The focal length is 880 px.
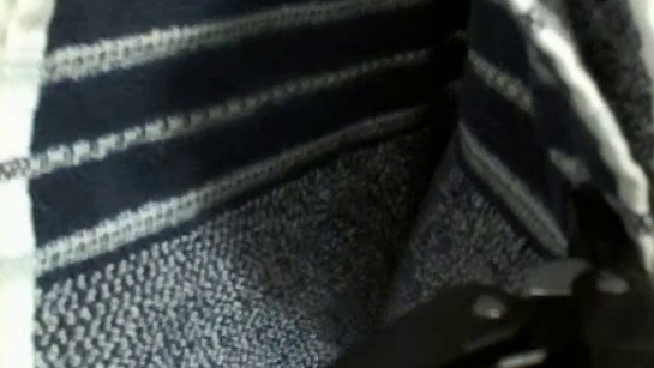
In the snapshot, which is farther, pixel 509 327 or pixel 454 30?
pixel 454 30

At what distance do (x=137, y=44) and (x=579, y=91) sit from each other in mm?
95

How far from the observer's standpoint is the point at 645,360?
98 millimetres

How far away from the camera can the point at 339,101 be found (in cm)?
25.6

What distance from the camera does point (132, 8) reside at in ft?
0.620

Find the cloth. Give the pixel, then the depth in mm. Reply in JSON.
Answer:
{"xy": [219, 361], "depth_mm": 237}

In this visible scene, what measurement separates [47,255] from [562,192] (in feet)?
0.340

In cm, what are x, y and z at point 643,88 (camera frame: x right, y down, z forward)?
(5.4, -1.6, 14.4)

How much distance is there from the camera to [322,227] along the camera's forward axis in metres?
0.260

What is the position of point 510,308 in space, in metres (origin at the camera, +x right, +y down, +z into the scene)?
(0.025, 0.017, 0.120)

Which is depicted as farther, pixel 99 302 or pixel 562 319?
pixel 99 302

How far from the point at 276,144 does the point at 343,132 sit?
28 millimetres

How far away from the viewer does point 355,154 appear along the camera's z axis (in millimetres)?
266

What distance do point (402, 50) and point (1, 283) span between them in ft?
0.452

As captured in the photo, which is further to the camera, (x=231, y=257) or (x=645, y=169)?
(x=231, y=257)

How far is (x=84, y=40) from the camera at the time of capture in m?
0.182

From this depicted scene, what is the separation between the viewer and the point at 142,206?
207 mm

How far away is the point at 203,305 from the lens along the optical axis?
0.227m
